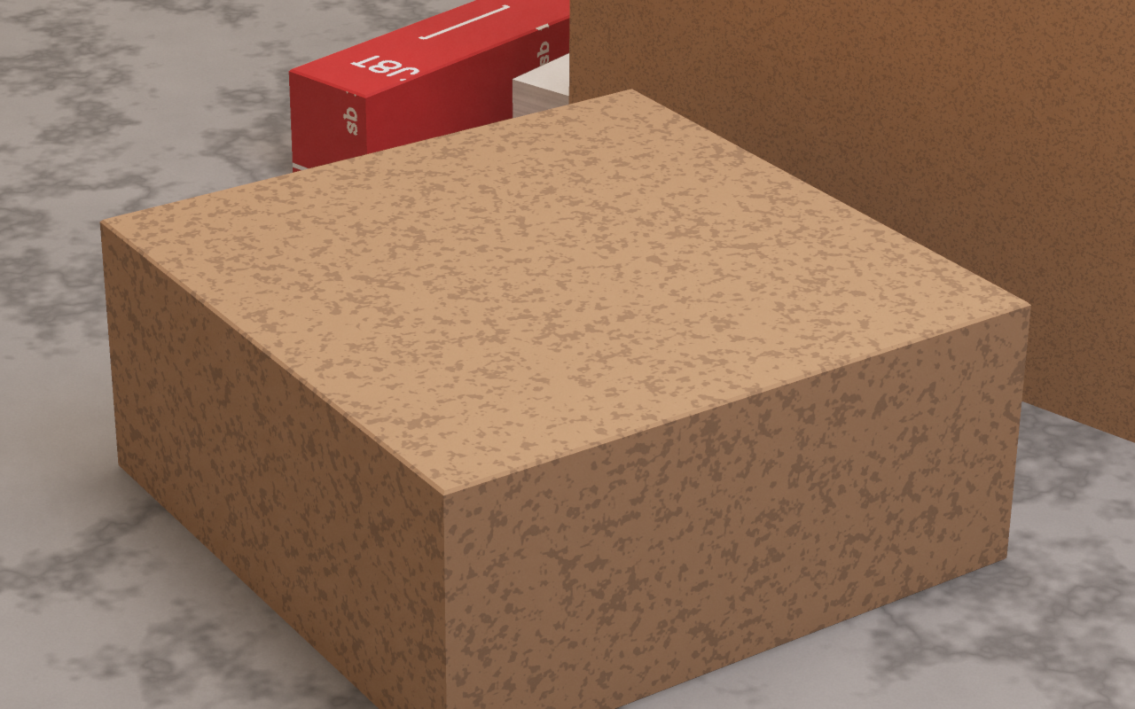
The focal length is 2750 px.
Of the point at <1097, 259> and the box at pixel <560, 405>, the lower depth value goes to the box at pixel <560, 405>.
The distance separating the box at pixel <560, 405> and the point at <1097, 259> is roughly 22.2 cm.
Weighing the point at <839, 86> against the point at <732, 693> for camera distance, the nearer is the point at <732, 693>.
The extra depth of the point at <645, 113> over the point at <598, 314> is 12.9 cm.
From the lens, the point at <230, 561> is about 78.5 cm away.
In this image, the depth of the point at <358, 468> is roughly 69.9 cm.
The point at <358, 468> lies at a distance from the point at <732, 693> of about 12.1 cm.
